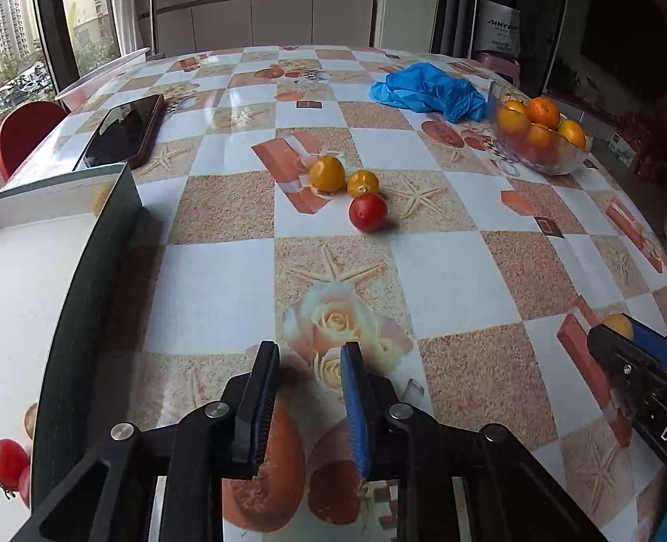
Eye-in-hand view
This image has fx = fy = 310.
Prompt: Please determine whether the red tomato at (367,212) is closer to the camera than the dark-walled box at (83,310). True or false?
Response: false

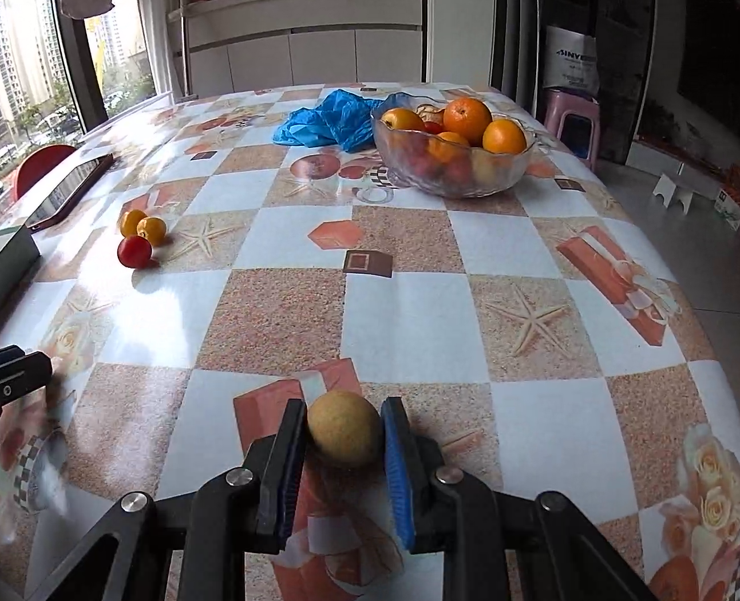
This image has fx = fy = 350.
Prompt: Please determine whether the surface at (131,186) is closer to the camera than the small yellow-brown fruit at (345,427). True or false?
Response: false

